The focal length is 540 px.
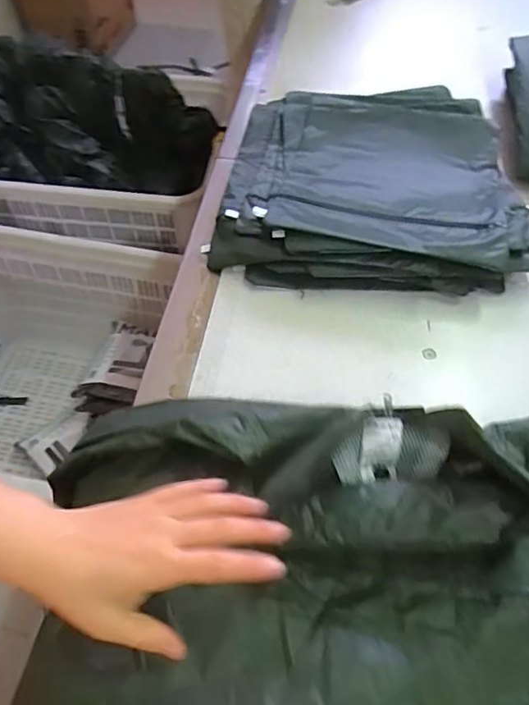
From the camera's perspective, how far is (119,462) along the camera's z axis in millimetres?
466

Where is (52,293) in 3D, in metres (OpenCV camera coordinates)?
(-0.515, -0.144, 1.335)

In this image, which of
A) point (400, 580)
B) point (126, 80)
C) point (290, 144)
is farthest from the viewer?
point (126, 80)

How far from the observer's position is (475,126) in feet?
2.484

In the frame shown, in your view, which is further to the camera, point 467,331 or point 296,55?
point 296,55

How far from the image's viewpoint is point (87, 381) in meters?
1.223

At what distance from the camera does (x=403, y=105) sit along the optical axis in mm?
795

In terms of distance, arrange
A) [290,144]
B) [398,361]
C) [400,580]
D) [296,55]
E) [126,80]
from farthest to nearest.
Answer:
[126,80]
[296,55]
[290,144]
[398,361]
[400,580]

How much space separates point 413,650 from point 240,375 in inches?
10.94

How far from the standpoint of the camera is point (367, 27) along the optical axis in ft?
3.827

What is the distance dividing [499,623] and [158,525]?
26.0 centimetres

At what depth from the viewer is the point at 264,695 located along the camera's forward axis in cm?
36.2

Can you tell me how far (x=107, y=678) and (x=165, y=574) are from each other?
0.332 feet

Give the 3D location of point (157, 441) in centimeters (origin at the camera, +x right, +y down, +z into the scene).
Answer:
(-8.9, 7.5, 45.7)

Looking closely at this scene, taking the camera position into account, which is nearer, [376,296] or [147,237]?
[376,296]

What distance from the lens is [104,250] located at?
1202 mm

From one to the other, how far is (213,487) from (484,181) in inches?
21.27

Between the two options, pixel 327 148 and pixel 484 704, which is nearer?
pixel 484 704

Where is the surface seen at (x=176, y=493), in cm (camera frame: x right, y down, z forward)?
(-6.2, 10.0, 38.7)

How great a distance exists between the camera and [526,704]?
0.370 m

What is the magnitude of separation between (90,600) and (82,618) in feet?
0.043

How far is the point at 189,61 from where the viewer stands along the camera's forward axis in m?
2.434

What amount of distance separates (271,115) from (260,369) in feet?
1.418
